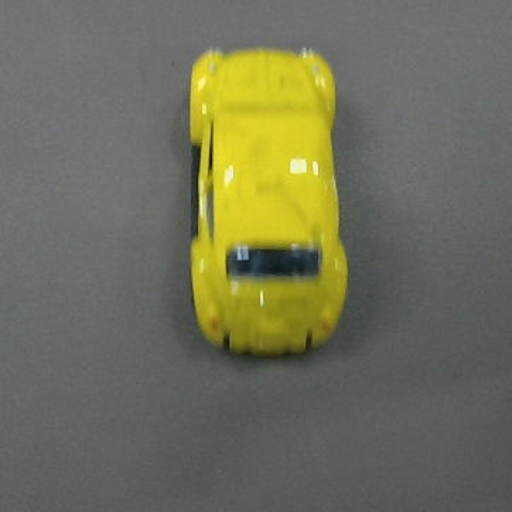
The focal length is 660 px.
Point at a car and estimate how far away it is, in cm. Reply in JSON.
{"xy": [268, 252], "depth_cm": 18.8}
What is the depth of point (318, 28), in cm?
24.8
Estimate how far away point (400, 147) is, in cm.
23.1
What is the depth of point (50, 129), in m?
0.233
